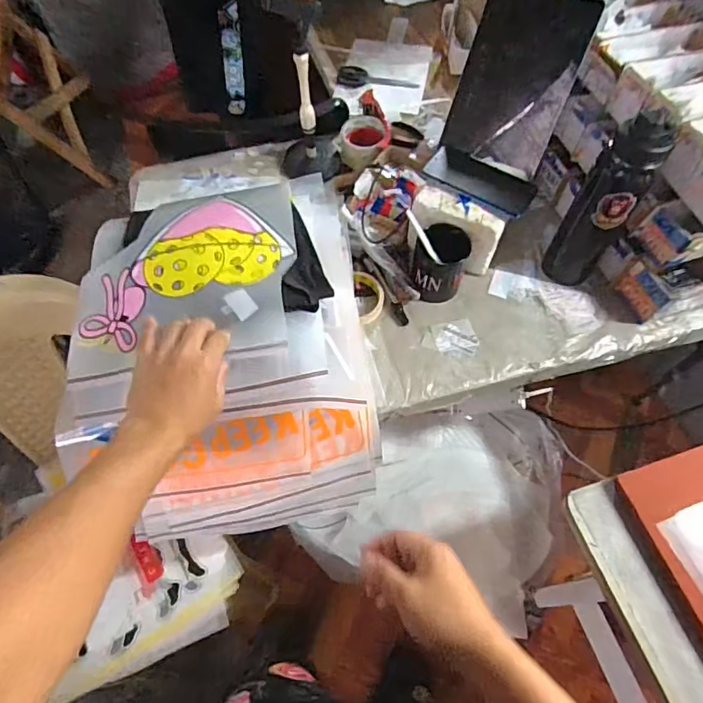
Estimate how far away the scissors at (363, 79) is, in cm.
115.5
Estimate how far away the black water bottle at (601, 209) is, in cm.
72.7
